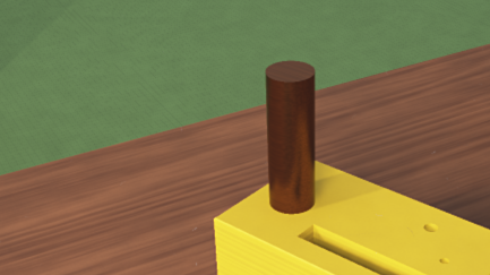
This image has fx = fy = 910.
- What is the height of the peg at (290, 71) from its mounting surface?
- Approximately 2.6 inches.
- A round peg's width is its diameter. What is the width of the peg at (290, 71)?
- Approximately 0.8 inches.
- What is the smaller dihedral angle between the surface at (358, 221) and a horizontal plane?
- Approximately 0 degrees.
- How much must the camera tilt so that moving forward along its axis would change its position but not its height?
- Approximately 29 degrees.
